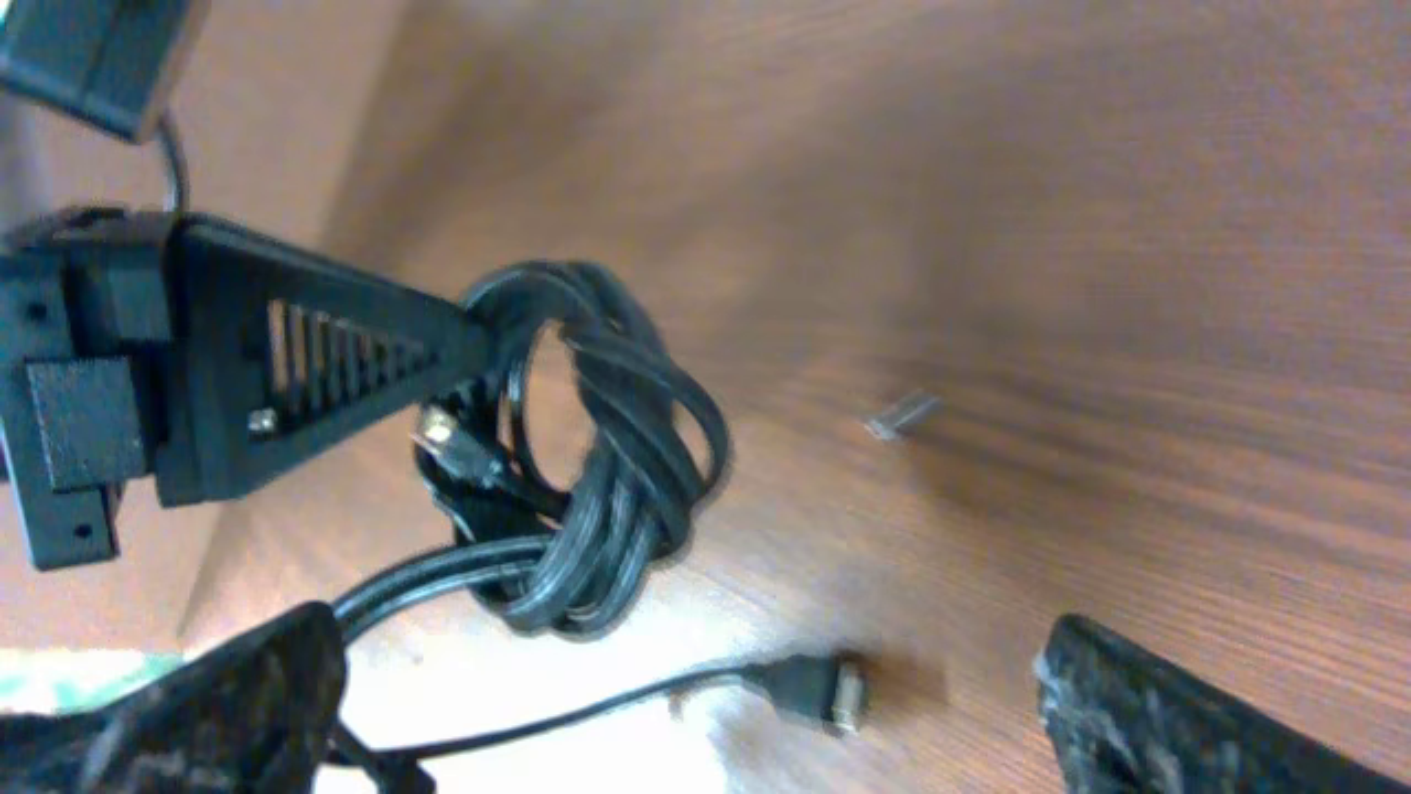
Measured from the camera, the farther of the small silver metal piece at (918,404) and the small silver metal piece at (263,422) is the small silver metal piece at (918,404).
